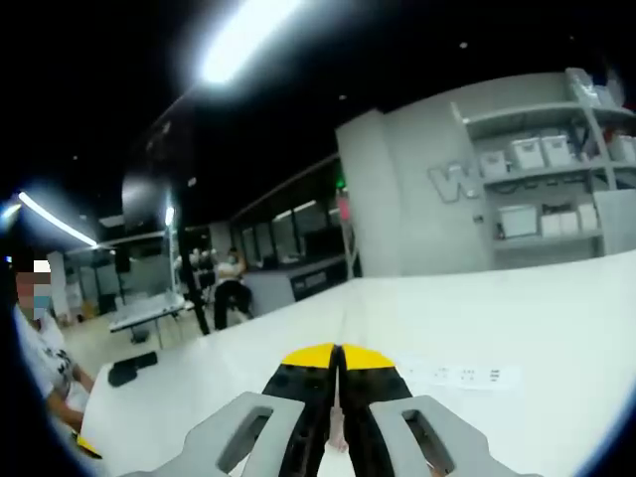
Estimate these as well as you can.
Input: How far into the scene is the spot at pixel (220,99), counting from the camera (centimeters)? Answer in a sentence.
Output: The spot at pixel (220,99) has a depth from the camera of 166.8 cm.
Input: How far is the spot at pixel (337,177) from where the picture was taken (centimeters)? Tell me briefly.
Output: The spot at pixel (337,177) sits 304.4 cm from the camera.
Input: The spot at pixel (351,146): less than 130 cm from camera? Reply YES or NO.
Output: NO
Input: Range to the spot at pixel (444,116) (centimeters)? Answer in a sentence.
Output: In this image, the depth of the spot at pixel (444,116) is roughly 182.8 cm.
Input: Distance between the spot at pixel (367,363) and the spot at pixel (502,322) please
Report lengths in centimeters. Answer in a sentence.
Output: The vector from the spot at pixel (367,363) to the spot at pixel (502,322) has a length of 42.1 cm.
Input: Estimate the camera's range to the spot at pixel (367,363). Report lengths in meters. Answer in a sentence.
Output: From where the picture was taken, the spot at pixel (367,363) is about 0.087 m away.
